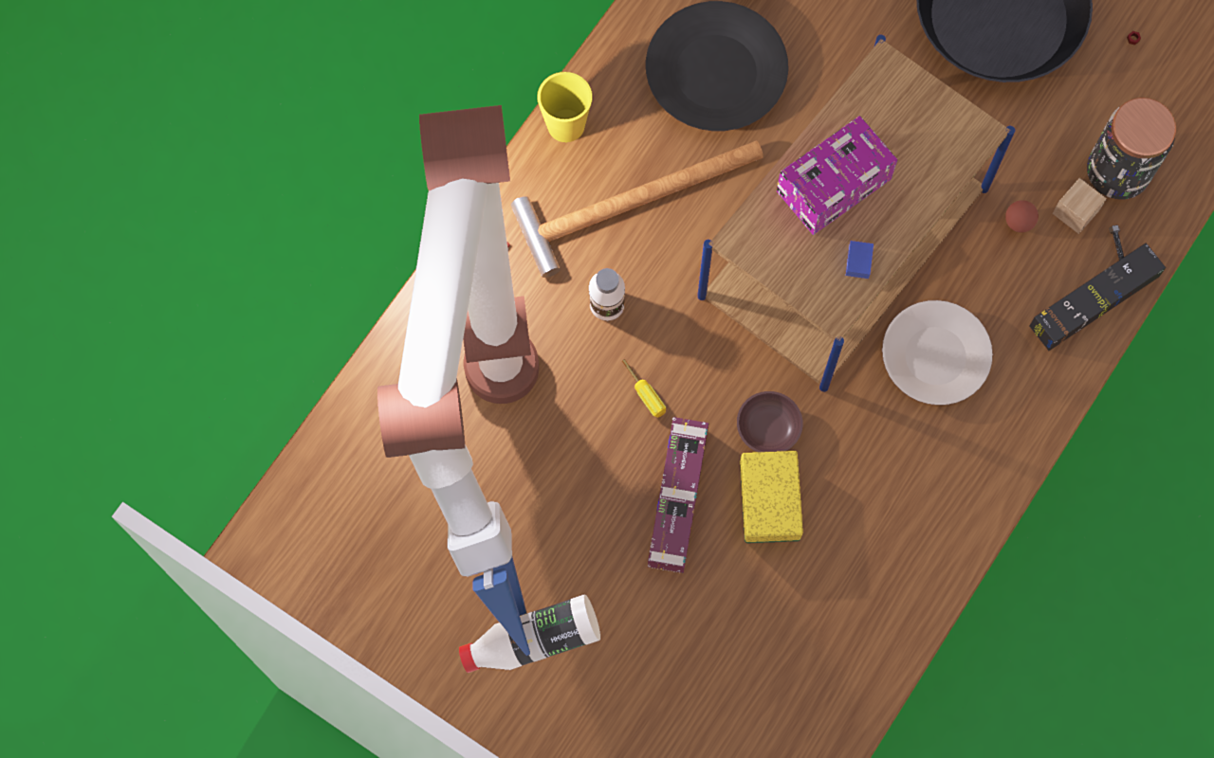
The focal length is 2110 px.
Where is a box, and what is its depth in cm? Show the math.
Location: (1096, 297)
Opposite edges: (1037, 336), (1157, 256)
Size in the image = √((1157 − 1037)² + (336 − 256)²) = 144 px
Physical size ≈ 19.3 cm
Depth = focal length × physical size / size in the image = 2110 × 19.3 / 144 = 282.8 cm
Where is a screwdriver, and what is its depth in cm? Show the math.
Location: (647, 394)
Opposite edges: (623, 359), (661, 414)
Size in the image = √((661 − 623)² + (414 − 359)²) = 67 px
Physical size ≈ 9.0 cm
Depth = focal length × physical size / size in the image = 2110 × 9.0 / 67 = 283.4 cm
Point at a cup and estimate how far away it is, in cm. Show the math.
Location: (564, 105)
Opposite edges: (564, 72), (564, 141)
Size in the image = 141 − 72 = 69 px
Physical size ≈ 9.2 cm
Depth = focal length × physical size / size in the image = 2110 × 9.2 / 69 = 281.3 cm
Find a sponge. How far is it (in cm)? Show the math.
Location: (771, 496)
Opposite edges: (768, 452), (774, 541)
Size in the image = √((774 − 768)² + (541 − 452)²) = 89 px
Physical size ≈ 11.5 cm
Depth = focal length × physical size / size in the image = 2110 × 11.5 / 89 = 272.6 cm
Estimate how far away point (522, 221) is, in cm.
280.3
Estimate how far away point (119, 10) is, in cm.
389.6
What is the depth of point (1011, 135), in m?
2.657
